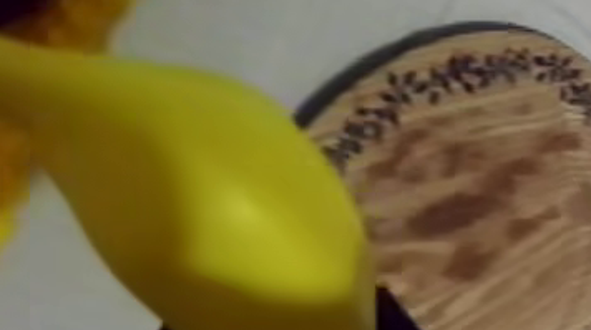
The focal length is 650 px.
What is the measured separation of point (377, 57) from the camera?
0.335 metres

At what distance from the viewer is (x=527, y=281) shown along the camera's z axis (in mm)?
411

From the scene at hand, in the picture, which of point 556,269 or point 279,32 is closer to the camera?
point 279,32

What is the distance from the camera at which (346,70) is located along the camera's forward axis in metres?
0.333

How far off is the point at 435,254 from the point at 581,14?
17.6 cm

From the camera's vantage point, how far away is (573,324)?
0.441 metres

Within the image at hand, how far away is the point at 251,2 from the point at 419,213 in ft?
0.501

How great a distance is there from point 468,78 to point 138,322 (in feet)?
0.748

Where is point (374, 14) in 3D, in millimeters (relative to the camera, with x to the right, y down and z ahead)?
(42, -79, 330)

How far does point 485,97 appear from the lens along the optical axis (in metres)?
0.353

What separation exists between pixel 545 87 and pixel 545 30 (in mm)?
35

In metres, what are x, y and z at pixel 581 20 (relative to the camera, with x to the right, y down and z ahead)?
(0.182, -0.088, 0.370)

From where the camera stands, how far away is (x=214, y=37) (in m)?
0.310

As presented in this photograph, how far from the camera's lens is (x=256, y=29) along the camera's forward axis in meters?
0.315

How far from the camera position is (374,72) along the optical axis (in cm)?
32.7

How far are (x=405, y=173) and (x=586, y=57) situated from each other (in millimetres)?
148

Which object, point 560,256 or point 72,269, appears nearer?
point 72,269

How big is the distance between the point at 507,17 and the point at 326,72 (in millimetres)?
116

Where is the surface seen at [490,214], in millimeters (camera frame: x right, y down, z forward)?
(120, 32, 383)

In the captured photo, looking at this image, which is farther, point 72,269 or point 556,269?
point 556,269

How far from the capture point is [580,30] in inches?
14.66
